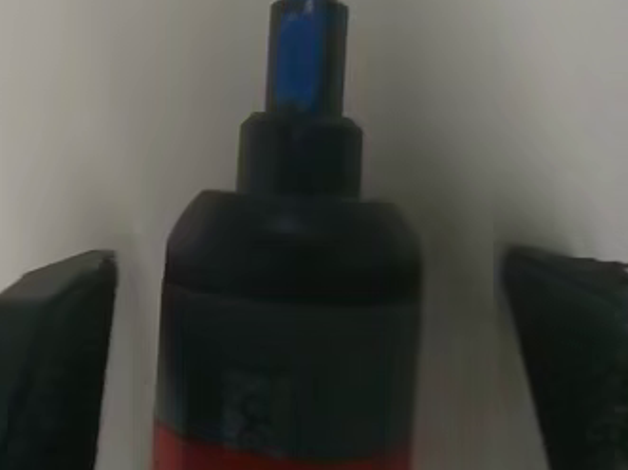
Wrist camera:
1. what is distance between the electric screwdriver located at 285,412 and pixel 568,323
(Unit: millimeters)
Around 33 mm.
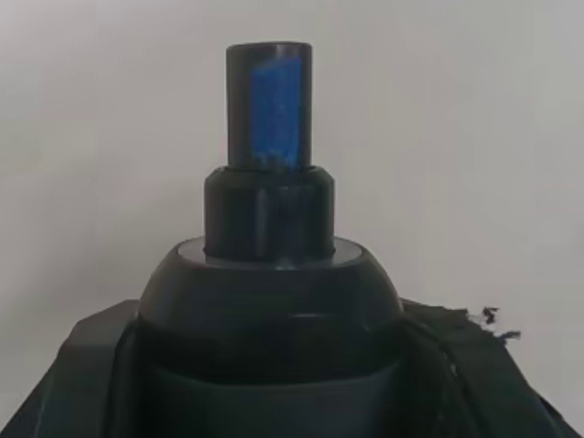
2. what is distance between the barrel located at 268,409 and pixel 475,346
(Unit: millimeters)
Around 24 mm.
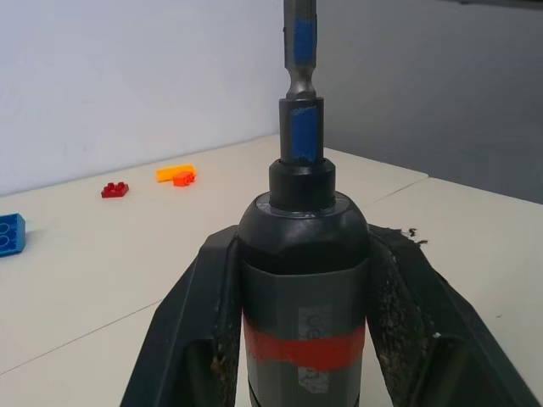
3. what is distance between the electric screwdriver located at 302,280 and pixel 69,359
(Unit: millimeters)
Around 244 mm.
